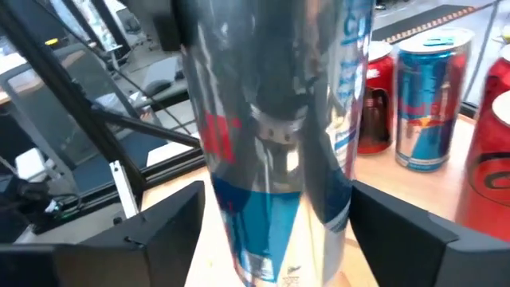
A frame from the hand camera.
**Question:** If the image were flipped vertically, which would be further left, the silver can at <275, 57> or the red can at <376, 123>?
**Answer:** The silver can.

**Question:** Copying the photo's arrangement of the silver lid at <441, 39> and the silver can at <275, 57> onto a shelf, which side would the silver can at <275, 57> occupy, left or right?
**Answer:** Left.

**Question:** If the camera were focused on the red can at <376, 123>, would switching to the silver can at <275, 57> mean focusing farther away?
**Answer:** No.

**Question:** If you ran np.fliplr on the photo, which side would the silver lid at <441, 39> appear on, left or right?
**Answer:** Left.

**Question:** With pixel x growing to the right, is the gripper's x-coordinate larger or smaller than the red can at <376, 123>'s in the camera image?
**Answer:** Smaller.

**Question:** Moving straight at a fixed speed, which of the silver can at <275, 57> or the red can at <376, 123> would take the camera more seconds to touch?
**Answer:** The red can.

